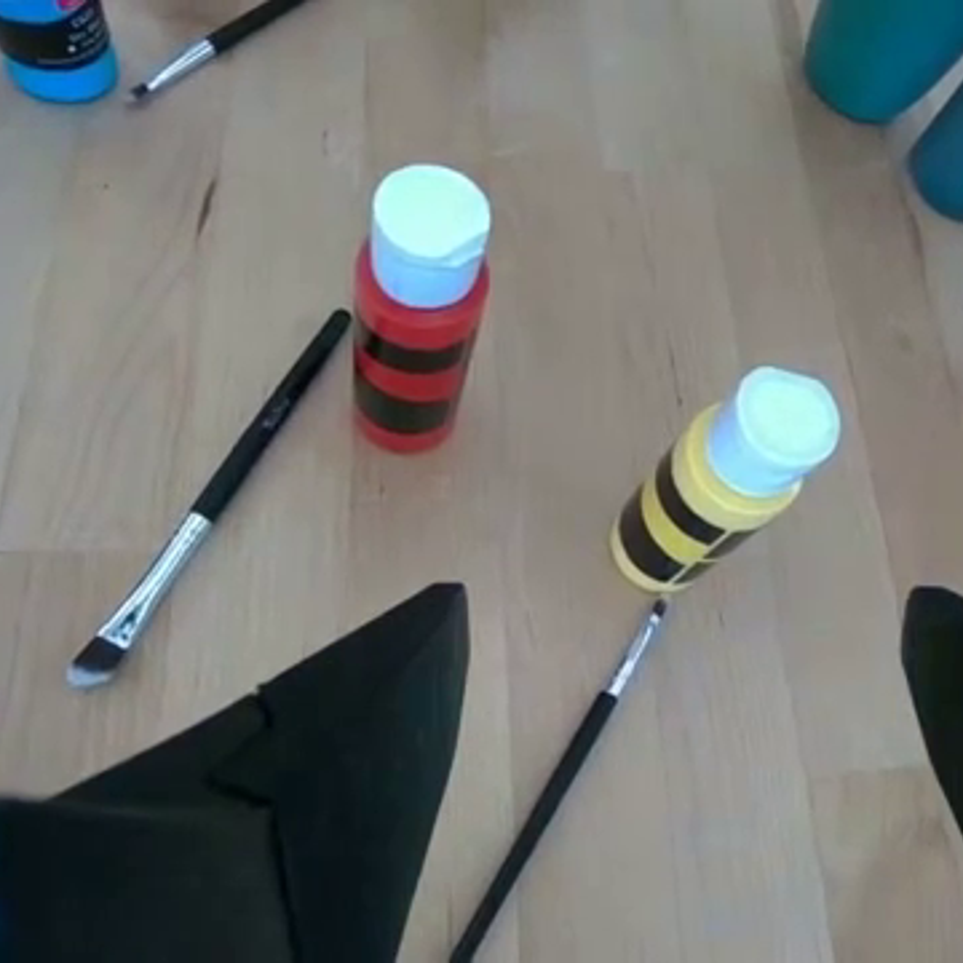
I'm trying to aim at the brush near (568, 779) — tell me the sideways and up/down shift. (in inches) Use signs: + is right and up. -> (-0.9, -4.5)
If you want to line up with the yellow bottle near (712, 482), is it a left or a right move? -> right
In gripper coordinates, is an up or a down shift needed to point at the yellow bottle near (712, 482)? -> down
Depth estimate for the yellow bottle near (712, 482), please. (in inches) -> 8.6
